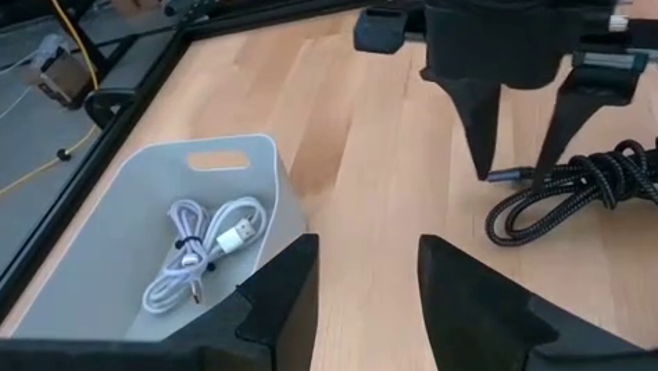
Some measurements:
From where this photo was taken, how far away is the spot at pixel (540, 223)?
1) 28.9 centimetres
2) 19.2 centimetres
1)
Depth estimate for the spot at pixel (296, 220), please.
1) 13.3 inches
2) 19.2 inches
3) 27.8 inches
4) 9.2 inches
1)
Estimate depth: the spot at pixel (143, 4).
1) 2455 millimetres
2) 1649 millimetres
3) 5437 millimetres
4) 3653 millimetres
4)
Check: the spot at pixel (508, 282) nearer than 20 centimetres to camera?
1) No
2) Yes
2)
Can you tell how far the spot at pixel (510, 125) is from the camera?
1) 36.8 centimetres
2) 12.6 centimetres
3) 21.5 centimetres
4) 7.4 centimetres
1)
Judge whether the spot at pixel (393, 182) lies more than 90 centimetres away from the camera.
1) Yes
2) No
2)
